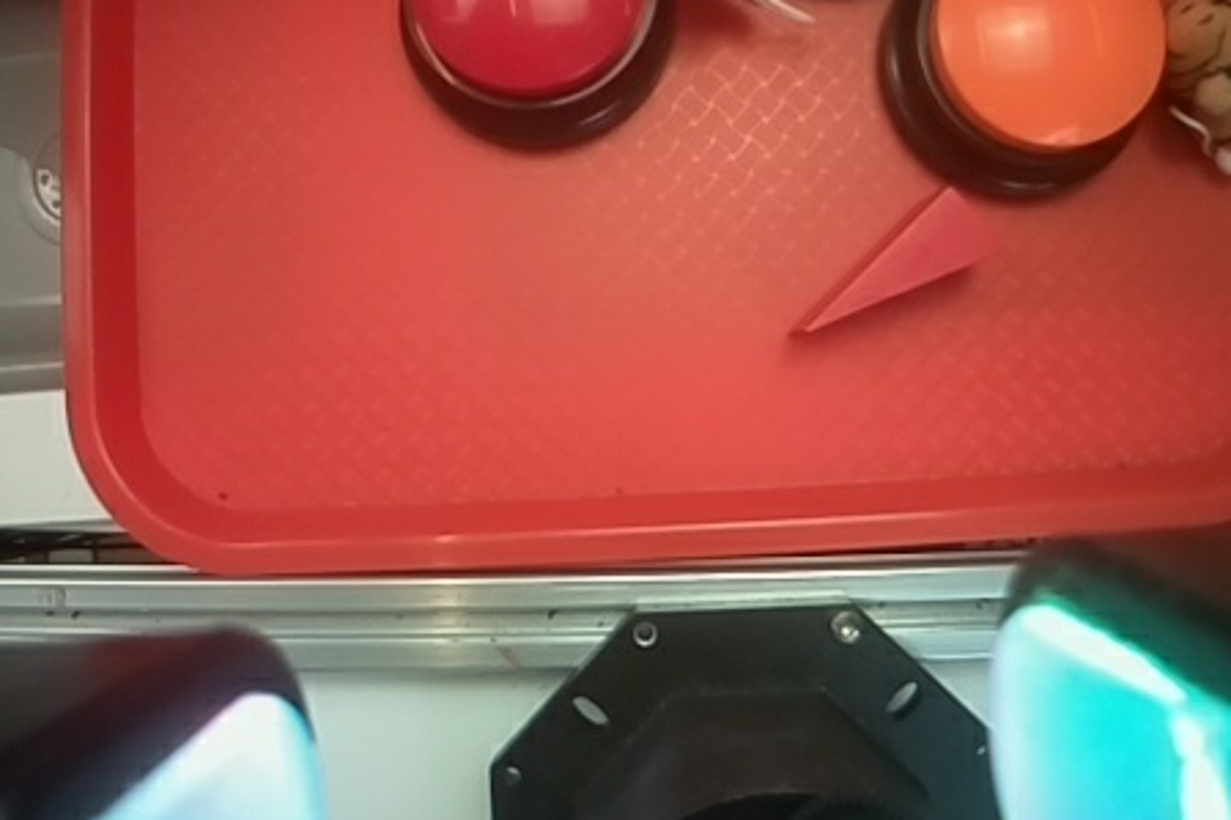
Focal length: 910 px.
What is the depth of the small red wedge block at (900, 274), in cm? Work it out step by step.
True span ≈ 5.3 cm
Opposite edges: (845, 320), (983, 207)
Apparent span = sqrt((983 - 845)^2 + (320 - 207)^2) = 178 px
Distance from the camera = focal length * true span / apparent span = 910 * 5.3 / 178 = 27.1 cm
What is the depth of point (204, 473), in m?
0.293
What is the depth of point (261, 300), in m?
0.295
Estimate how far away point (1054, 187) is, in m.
0.291
